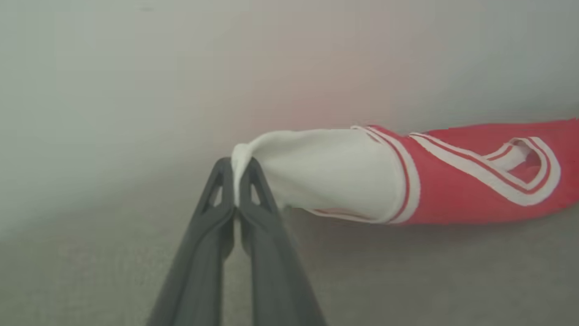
- Of the surface at (511, 239) and the surface at (487, 98), which has the smaller depth? Reply in plain English.
- Of the two, the surface at (511, 239) and the surface at (487, 98), the one nearest the camera is the surface at (511, 239).
- camera to the surface at (355, 97) distance pls
Reply in plain English.
- In this image, the depth of the surface at (355, 97) is roughly 18.1 inches.
- In this picture, how far from the camera is the surface at (415, 27)? Reply in plain English.
- The camera sees the surface at (415, 27) at a depth of 16.6 inches.
- Distance from camera: which is greater, the surface at (331, 289) or the surface at (518, 18)? Reply in plain English.
- Of the surface at (331, 289) and the surface at (518, 18), the camera is farther from the surface at (518, 18).
- Would the surface at (48, 181) be more than 8 inches from the camera in this shot? (yes/no)
- yes
